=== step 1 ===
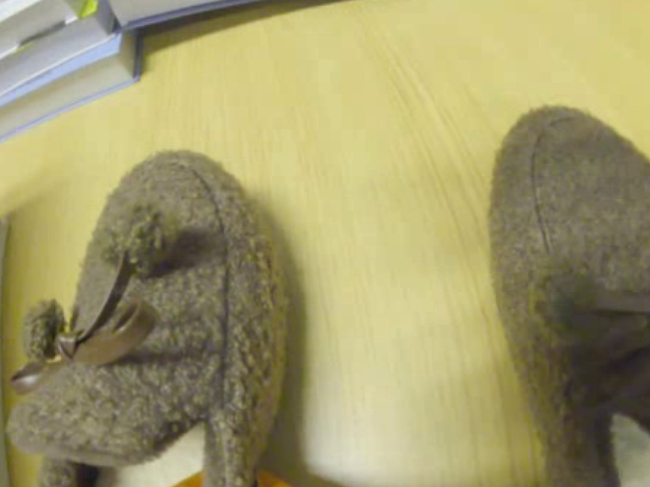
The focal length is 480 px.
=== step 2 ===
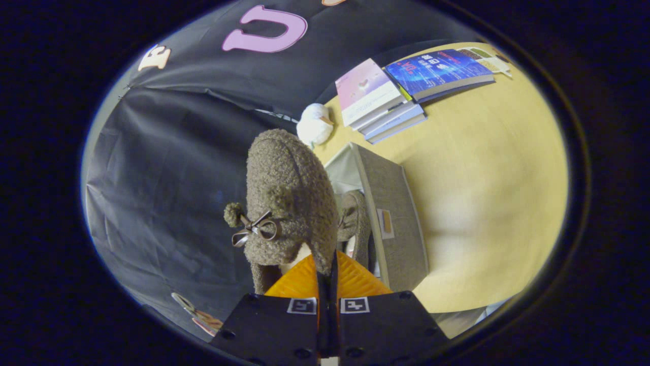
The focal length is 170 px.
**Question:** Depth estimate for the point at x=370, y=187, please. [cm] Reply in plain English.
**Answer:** In camera coordinates, the point at x=370, y=187 has a depth of 20.8 cm.

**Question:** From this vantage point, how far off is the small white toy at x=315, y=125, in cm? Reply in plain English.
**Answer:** The small white toy at x=315, y=125 sits 52.3 cm from the camera.

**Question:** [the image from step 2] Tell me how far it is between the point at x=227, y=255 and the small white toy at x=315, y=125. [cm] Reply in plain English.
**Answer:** Taking depth into account, the point at x=227, y=255 and the small white toy at x=315, y=125 are 70.0 cm apart.

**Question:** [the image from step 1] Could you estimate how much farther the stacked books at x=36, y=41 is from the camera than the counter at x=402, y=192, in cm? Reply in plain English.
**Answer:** The distance from the camera to the stacked books at x=36, y=41 exceeds that to the counter at x=402, y=192 by 4.8 cm.

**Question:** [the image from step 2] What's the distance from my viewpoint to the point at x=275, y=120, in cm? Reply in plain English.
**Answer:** Seen from the camera, the point at x=275, y=120 lies at a depth of 82.5 cm.

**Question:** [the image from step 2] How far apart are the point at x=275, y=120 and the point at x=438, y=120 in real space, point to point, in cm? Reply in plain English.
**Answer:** The Euclidean distance from the point at x=275, y=120 to the point at x=438, y=120 measures 81.3 cm.

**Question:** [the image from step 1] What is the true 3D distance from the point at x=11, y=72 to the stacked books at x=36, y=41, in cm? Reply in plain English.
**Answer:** The segment joining the point at x=11, y=72 and the stacked books at x=36, y=41 has a length of 3.6 cm.

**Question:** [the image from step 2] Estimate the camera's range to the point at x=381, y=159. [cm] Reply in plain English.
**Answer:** The point at x=381, y=159 appears at a camera distance of 27.8 cm.

